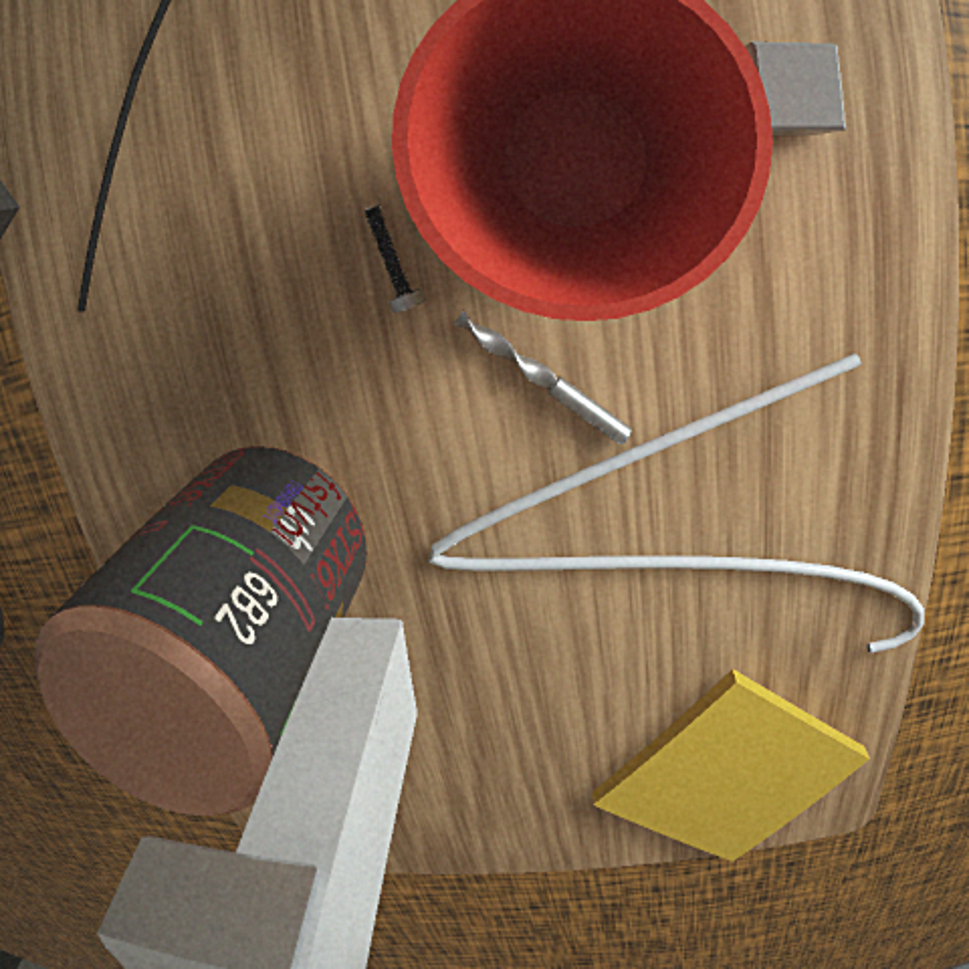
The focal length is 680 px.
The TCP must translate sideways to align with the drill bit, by 3 cm to the left.
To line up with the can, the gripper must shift left.
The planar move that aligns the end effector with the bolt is 8 cm to the left and 5 cm up.
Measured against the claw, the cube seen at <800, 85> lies right.
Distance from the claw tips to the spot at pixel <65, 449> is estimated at 27 cm.
